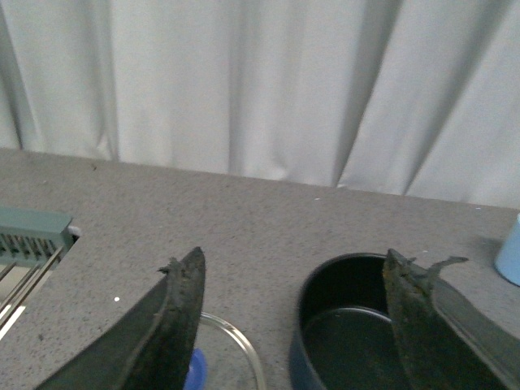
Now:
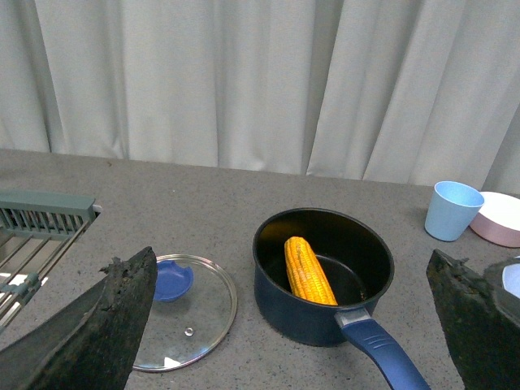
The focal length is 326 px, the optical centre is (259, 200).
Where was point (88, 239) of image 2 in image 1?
[59, 280]
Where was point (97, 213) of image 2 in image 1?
[76, 237]
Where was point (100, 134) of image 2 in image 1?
[82, 130]
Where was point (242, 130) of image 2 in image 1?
[262, 131]
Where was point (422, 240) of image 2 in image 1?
[496, 287]
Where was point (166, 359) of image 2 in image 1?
out of view
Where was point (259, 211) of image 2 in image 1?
[285, 239]
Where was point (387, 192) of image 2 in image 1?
[438, 214]
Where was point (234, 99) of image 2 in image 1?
[254, 91]
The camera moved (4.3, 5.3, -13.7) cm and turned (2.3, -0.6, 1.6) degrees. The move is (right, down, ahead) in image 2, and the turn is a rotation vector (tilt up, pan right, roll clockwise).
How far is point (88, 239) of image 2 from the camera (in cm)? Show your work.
Match in image 1: (59, 280)
Lens distortion: small
Corrected for the turn = (59, 280) rotated by (-2.3, 0.6, -1.6) degrees = (64, 299)
Disparity in y = 299 − 239 = 60 px
Pixels from centre = 299 − 200 = 99 px
Depth = (focal length × move down − pixels from centre × move ahead) / disparity = (326 × 5.3 − 99 × (-13.7)) / 60 = (1727.8 − (-1356.3)) / 60 = 3084.1 / 60 = 51.4 cm
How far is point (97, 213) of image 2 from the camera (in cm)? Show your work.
Match in image 1: (76, 237)
Lens distortion: small
Corrected for the turn = (76, 237) rotated by (-2.3, 0.6, -1.6) degrees = (81, 255)
Disparity in y = 255 − 213 = 42 px
Pixels from centre = 255 − 200 = 55 px
Depth = (focal length × move down − pixels from centre × move ahead) / disparity = (326 × 5.3 − 55 × (-13.7)) / 42 = (1727.8 − (-753.5)) / 42 = 2481.3 / 42 = 59.1 cm
